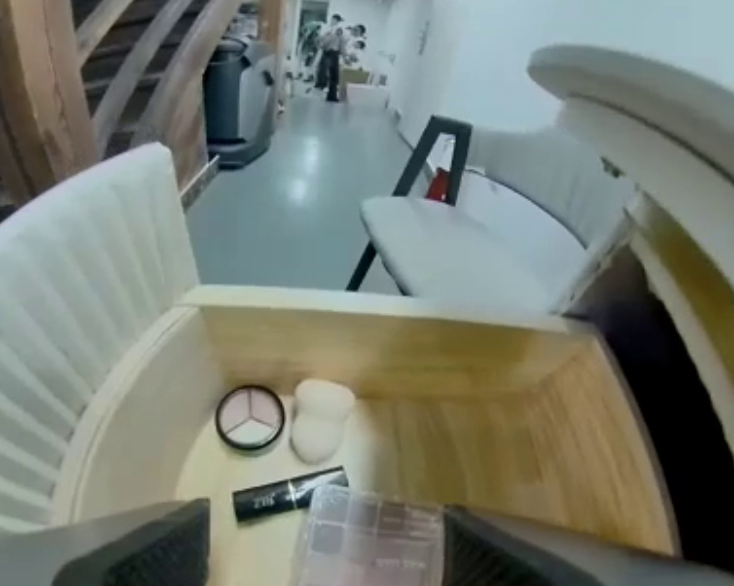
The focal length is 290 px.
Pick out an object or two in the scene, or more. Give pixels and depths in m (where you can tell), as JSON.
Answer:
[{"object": "open wooden drawer", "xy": [378, 333], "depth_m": 0.169}, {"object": "white sponge", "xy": [322, 417], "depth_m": 0.175}, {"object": "black tube", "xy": [291, 495], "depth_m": 0.152}, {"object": "round compact", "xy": [252, 417], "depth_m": 0.182}, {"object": "clear eyeshadow palette", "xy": [365, 561]}]

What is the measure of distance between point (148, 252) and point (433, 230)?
0.595 metres

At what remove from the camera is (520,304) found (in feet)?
1.806

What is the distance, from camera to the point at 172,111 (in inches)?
38.91

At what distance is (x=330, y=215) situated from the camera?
59.30 inches

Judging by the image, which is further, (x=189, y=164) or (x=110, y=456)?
(x=189, y=164)

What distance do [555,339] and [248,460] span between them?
9.16 inches

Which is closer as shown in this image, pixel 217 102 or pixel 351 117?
pixel 217 102

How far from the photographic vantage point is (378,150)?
97.01 inches

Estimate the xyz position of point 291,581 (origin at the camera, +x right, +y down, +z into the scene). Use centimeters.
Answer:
(-4.2, 17.2, 12.0)

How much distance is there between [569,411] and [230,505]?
0.261m

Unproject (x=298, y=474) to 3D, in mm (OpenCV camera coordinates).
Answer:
(-45, 122, 170)

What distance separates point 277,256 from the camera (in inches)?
46.49

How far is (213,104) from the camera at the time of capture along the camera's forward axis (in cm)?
137.5

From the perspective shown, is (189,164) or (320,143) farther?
(320,143)

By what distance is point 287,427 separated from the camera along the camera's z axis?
7.48 inches

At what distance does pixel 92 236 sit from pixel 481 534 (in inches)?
6.05

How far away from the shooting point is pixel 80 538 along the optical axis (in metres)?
0.027
